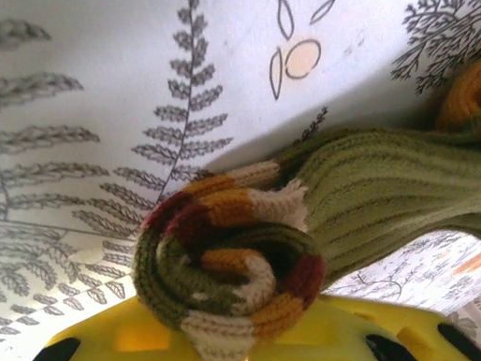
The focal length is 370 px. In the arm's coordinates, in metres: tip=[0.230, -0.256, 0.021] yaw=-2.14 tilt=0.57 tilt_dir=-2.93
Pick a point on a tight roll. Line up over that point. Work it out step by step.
Tight roll: at (225, 265)
Spot straight below the gripper: (205, 260)
Error right in the picture: about -0.001 m
Error up in the picture: about 0.028 m
Picture right, in the arm's axes = (cos(yaw), sin(yaw)) = (cos(-2.14), sin(-2.14)) = (-0.539, -0.842)
Picture up, in the arm's axes = (-sin(yaw), cos(yaw)) = (0.842, -0.539)
Move = error right * picture right + error up * picture up = -0.001 * (-0.539, -0.842) + 0.028 * (0.842, -0.539) = (0.024, -0.014) m
New position = tip + move = (0.230, -0.256) + (0.024, -0.014) = (0.254, -0.270) m
Length of the move = sqrt(0.024^2 + (-0.014)^2) = 0.028 m
Already lined up (within 0.02 m)? 0.028 >= 0.02, so no
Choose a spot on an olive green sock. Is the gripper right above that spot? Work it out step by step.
Olive green sock: at (400, 185)
Spot straight below the gripper: (205, 260)
Error right in the picture: about 0.044 m
Error up in the picture: about 0.026 m
Picture right, in the arm's axes = (cos(yaw), sin(yaw)) = (cos(-2.14), sin(-2.14)) = (-0.539, -0.842)
Picture up, in the arm's axes = (-sin(yaw), cos(yaw)) = (0.842, -0.539)
Move = error right * picture right + error up * picture up = 0.044 * (-0.539, -0.842) + 0.026 * (0.842, -0.539) = (-0.002, -0.051) m
New position = tip + move = (0.230, -0.256) + (-0.002, -0.051) = (0.228, -0.307) m
Length of the move = sqrt((-0.002)^2 + (-0.051)^2) = 0.051 m
Lined up (within 0.02 m)? 0.051 >= 0.02, so no
